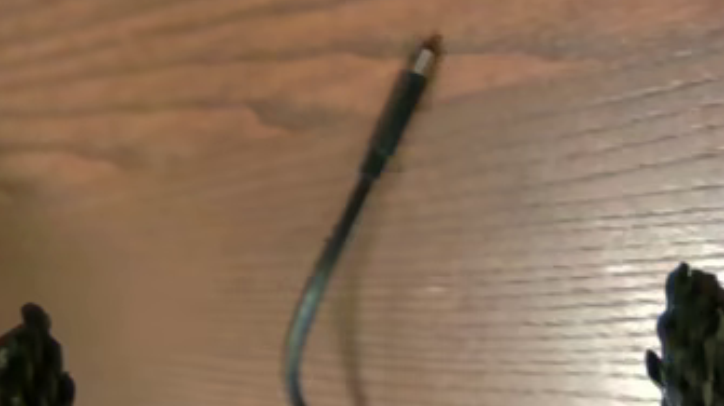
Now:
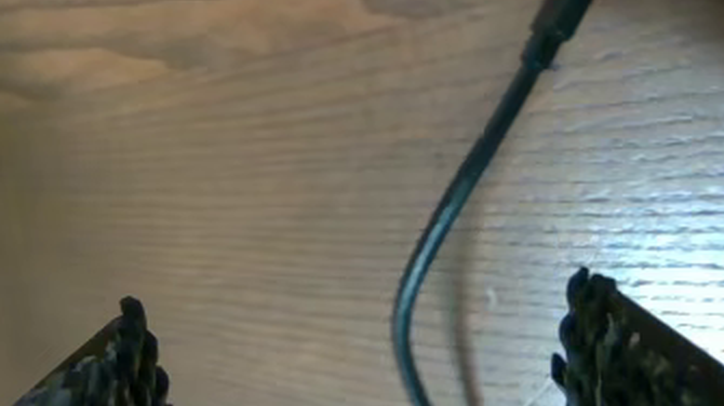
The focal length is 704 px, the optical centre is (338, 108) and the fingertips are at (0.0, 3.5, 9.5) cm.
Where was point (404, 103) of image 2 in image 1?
[296, 197]
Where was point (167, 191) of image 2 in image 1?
[123, 271]
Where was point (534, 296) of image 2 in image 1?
[413, 351]
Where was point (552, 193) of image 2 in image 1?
[414, 268]
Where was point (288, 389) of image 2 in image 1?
out of view
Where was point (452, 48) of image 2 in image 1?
[325, 154]
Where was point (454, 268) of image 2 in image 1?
[347, 331]
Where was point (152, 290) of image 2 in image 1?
[115, 354]
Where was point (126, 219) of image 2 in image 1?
[92, 294]
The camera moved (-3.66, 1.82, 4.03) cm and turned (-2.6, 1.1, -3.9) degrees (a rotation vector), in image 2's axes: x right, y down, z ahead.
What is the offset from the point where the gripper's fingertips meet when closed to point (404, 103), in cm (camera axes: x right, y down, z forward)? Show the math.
Match in image 1: (296, 197)
Lens distortion: small
Corrected for the turn = (296, 197) rotated by (2.6, -1.1, 3.9) degrees = (278, 161)
Disparity in x = 278 − 404 = -126 px
Pixels from centre = 278 − 338 = -60 px
Depth = (focal length × move right − pixels from centre × move ahead) / disparity = (704 × (-3.66) − (-60) × 4.03) / (-126) = (-2576.64 − (-241.8)) / (-126) = -2334.84 / (-126) = 18.5 cm
Right of the camera = (x − centre x) × depth / focal length = (404 − 338) × 18.5 / 704 = 1.7 cm
Down from the camera = (y − centre y) × depth / focal length = (103 − 108) × 18.5 / 704 = -0.1 cm
From the fingertips = (right, down, depth) − fingertips = (1.7, -0.1, 18.5) − (0.0, 3.5, 9.5) = (1.7, -3.6, 9.0) cm
Between the fingers? no
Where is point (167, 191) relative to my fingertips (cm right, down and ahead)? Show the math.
Match in image 1: (123, 271)
Lens distortion: small
Corrected for the turn = (123, 271) rotated by (2.6, -1.1, 3.9) degrees = (101, 223)
Disparity in x = 101 − 167 = -66 px
Pixels from centre = 101 − 338 = -237 px
Depth = (focal length × move right − pixels from centre × move ahead) / disparity = (704 × (-3.66) − (-237) × 4.03) / (-66) = (-2576.64 − (-955.11)) / (-66) = -1621.53 / (-66) = 24.6 cm
Right of the camera = (x − centre x) × depth / focal length = (167 − 338) × 24.6 / 704 = -6.0 cm
Down from the camera = (y − centre y) × depth / focal length = (191 − 108) × 24.6 / 704 = 2.9 cm
From the fingertips = (right, down, depth) − fingertips = (-6.0, 2.9, 24.6) − (0.0, 3.5, 9.5) = (-6.0, -0.6, 15.1) cm
Between the fingers? no
